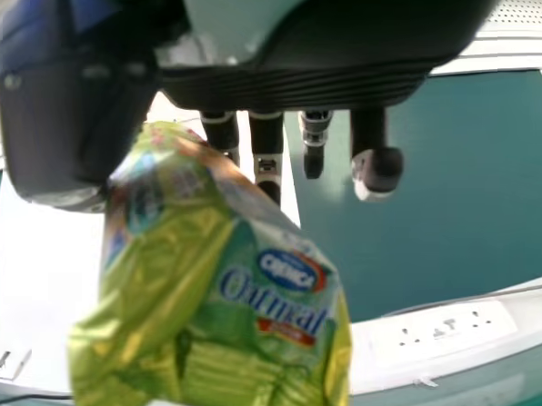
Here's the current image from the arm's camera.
How far back from the lens is the spot at pixel (421,330)?
a. 47 cm
b. 23 cm

a.

How far back from the lens is the spot at pixel (502,391)?
a. 52 cm
b. 34 cm

b.

How far back from the lens is the spot at pixel (345,194)?
a. 20 cm
b. 11 cm
c. 63 cm
d. 35 cm

c.

How far back from the lens is the spot at pixel (400,304)?
a. 53 cm
b. 34 cm

a.

